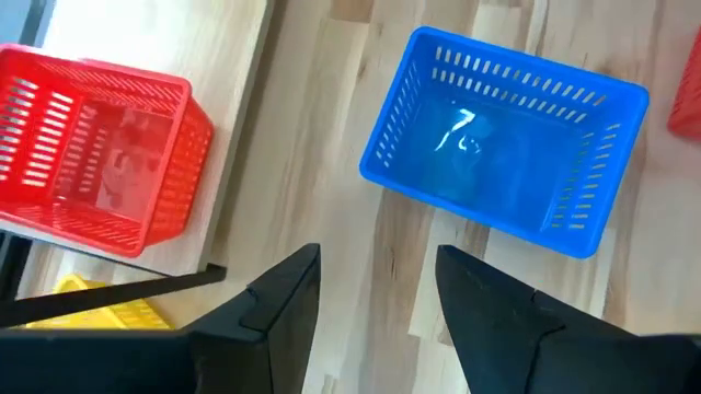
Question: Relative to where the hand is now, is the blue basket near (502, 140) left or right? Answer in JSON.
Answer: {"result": "right"}

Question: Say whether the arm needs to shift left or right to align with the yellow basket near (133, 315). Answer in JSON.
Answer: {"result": "left"}

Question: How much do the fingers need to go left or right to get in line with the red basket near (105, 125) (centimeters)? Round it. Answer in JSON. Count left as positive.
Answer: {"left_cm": 22}

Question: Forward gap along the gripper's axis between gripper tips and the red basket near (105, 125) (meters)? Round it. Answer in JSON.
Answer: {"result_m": 0.20}

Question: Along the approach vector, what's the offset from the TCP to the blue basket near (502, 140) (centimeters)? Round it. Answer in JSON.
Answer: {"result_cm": 19}

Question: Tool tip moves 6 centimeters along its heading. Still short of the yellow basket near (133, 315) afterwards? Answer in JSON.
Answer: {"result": true}

